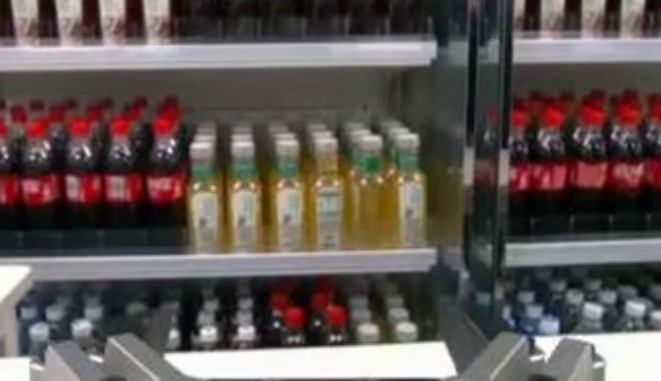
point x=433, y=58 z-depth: 1.13 meters
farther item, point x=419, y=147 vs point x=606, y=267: point x=606, y=267
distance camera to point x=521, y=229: 1.22 meters
